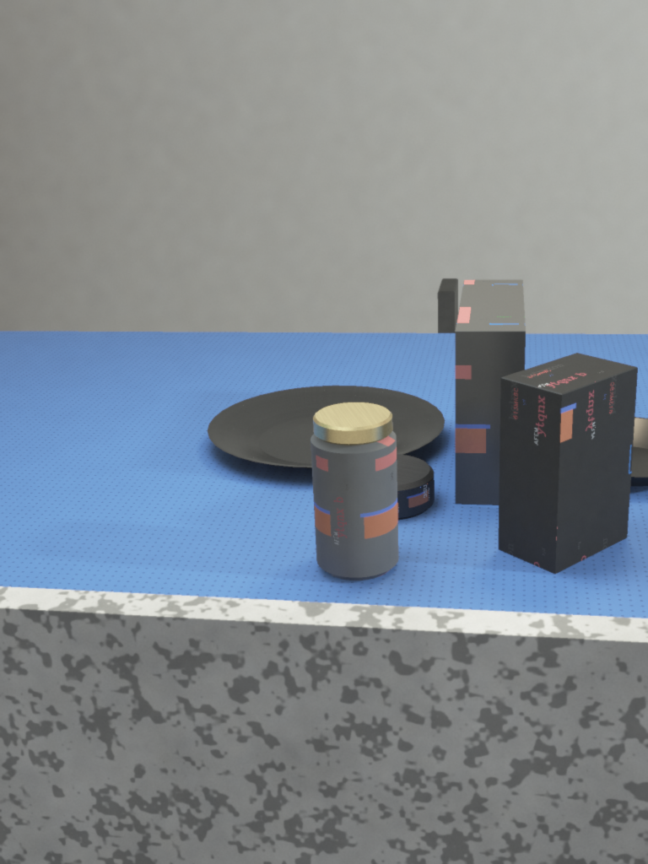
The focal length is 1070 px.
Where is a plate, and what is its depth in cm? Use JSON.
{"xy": [290, 422], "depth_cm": 123.3}
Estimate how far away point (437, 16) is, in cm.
332.9
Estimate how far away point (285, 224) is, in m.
3.75
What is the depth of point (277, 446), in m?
1.16
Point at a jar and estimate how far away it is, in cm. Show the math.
Pixel: (355, 490)
Endpoints: (352, 402), (356, 579)
Size in pixels = sqrt((356 - 352)^2 + (579 - 402)^2) = 177 px
Real size: about 14.4 cm
Depth = focal length * real size / size in pixels = 1070 * 14.4 / 177 = 87.1 cm
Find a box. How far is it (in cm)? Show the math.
Pixel: (565, 459)
Endpoints: (557, 572), (570, 354)
Size in pixels = sqrt((570 - 557)^2 + (572 - 354)^2) = 218 px
Real size: about 18.4 cm
Depth = focal length * real size / size in pixels = 1070 * 18.4 / 218 = 90.3 cm
